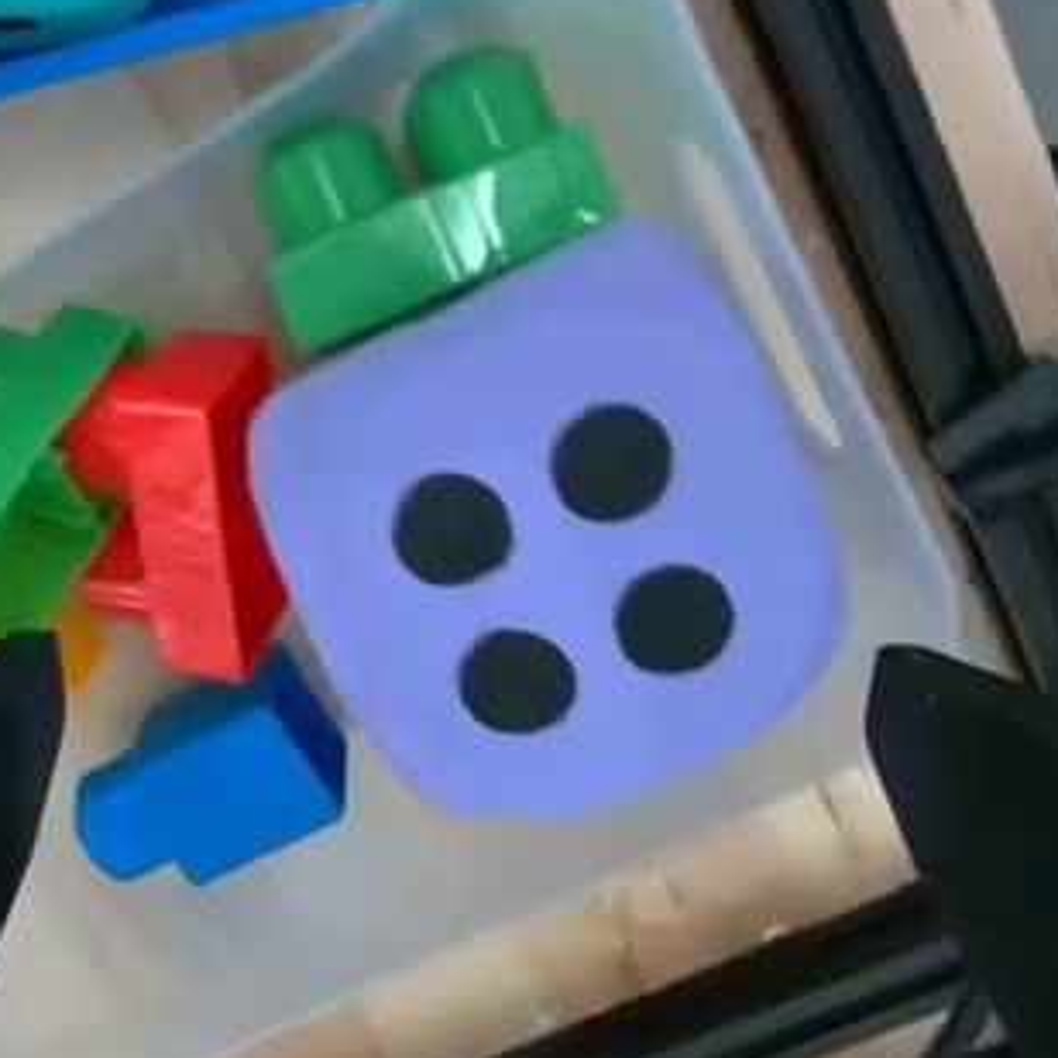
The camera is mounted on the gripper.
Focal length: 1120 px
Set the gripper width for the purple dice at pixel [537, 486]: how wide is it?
approx. 3.0 inches
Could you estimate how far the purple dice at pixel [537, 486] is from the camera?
approx. 6.4 inches
